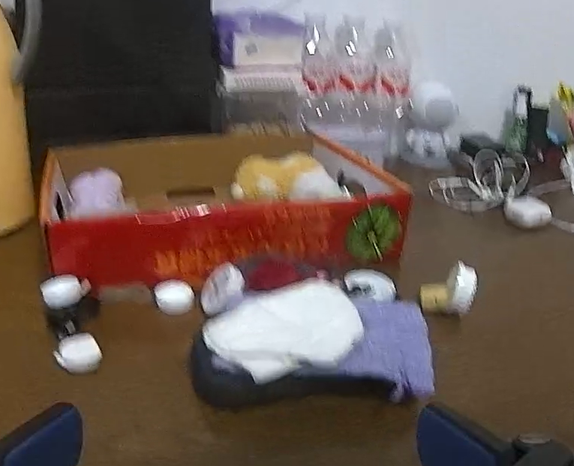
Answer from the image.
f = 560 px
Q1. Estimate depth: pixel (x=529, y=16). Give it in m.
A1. 0.876 meters

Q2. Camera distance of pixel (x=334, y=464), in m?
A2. 0.293 meters

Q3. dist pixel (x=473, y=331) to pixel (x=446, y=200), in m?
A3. 0.312 meters

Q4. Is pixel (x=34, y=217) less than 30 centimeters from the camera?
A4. no

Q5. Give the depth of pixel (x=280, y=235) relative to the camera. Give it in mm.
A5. 475 millimeters

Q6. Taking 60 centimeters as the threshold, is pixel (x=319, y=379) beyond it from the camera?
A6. no

